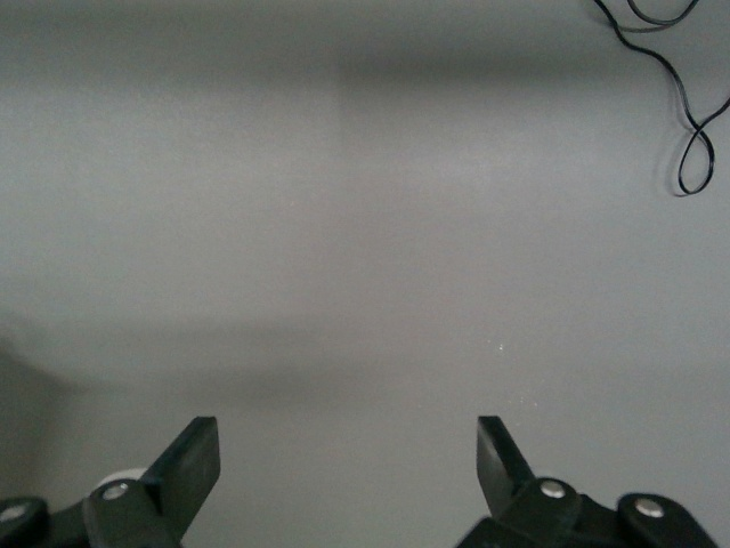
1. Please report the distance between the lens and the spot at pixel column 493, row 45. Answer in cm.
49.1 centimetres from the camera.
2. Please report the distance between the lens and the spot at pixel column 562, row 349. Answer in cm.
54.0 centimetres from the camera.
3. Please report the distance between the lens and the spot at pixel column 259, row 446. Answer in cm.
57.8 centimetres from the camera.
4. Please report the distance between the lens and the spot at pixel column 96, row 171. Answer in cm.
53.2 centimetres from the camera.
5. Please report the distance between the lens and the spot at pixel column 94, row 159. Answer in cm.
53.0 centimetres from the camera.
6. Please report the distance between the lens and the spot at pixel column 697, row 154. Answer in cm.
49.8 centimetres from the camera.
